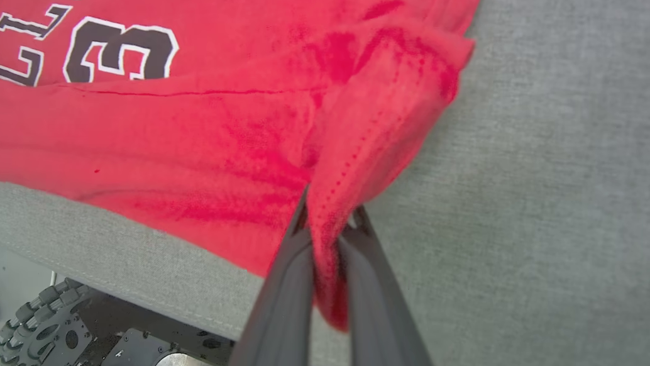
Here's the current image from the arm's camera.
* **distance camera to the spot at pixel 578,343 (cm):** 12
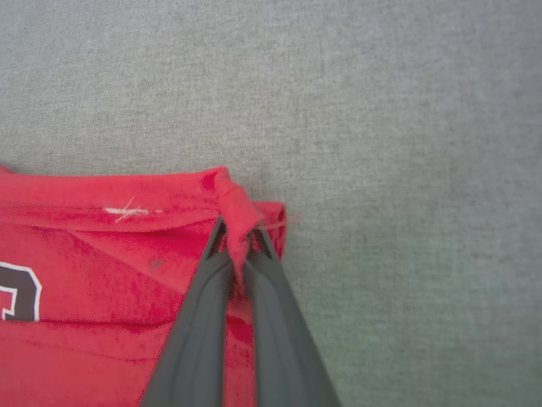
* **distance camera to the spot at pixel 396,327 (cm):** 12
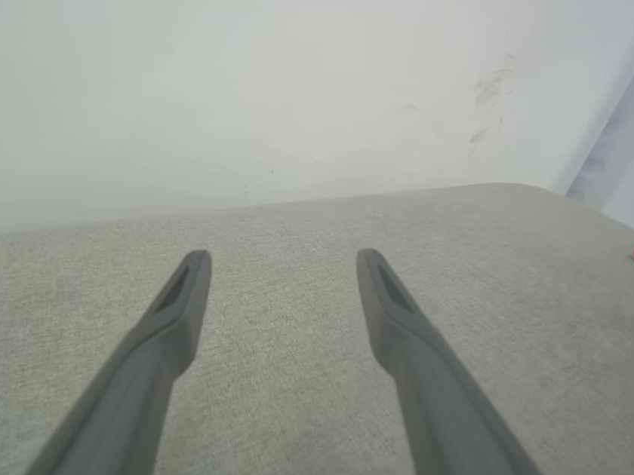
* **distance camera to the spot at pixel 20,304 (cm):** 20
